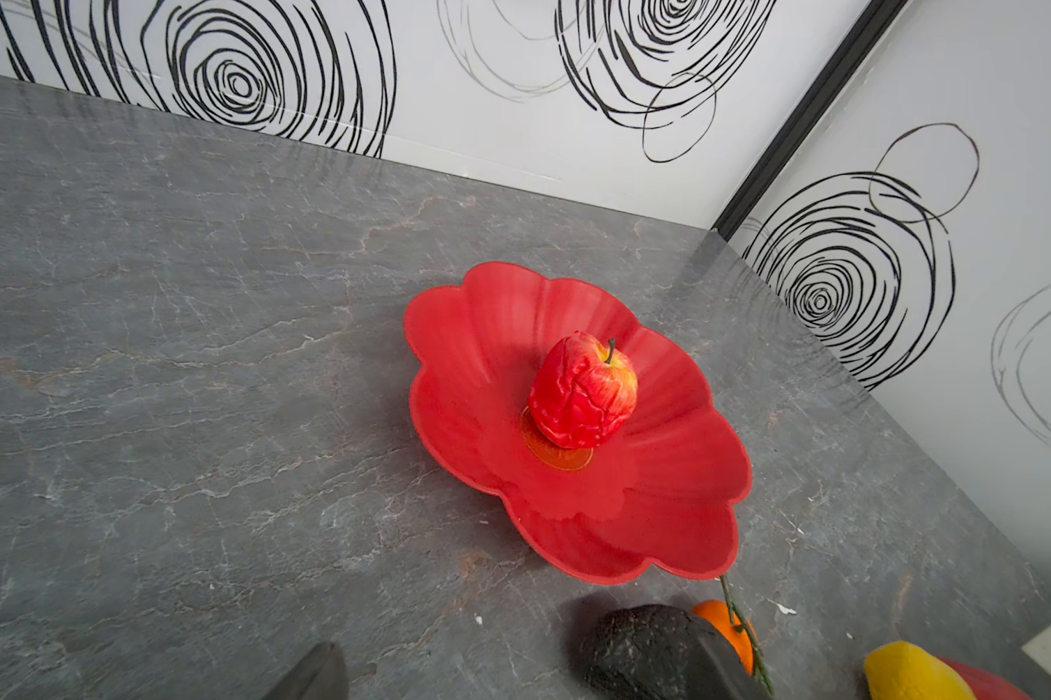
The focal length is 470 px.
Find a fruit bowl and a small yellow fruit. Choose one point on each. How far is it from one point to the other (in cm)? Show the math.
Fruit bowl: pixel (617, 511), depth ≈ 32.4 cm
Small yellow fruit: pixel (924, 699), depth ≈ 27.6 cm
Gap across the image ≈ 19.5 cm
Depth gap = 32.4 - 27.6 = 4.8 cm
Distance = √(gap across the image² + depth gap²) = √(19.5² + 4.8²) = 20.1 cm
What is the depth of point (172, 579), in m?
0.20
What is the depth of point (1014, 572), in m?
0.49
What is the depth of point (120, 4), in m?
0.40
